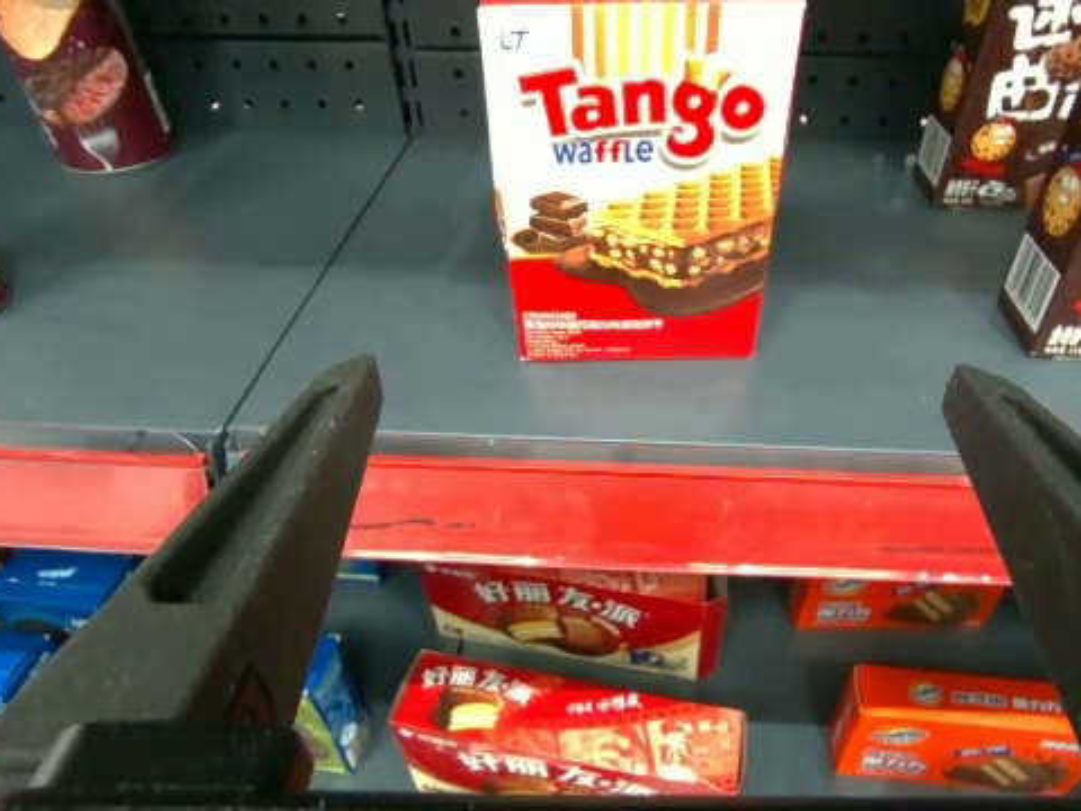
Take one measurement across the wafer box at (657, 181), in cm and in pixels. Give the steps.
Actual span ≈ 9.4 cm
Opposite edges: (494, 181), (780, 181)
Span in the image = 780 - 494 = 286 px
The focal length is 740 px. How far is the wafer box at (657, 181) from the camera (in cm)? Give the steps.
Depth = focal length * actual span / span in the image = 740 * 9.4 / 286 = 24.3 cm
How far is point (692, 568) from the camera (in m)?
0.254
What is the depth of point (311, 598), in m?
0.092
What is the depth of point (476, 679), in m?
0.492
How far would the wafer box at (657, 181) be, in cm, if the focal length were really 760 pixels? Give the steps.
Depth = focal length * actual span / span in the image = 760 * 9.4 / 286 = 25.0 cm
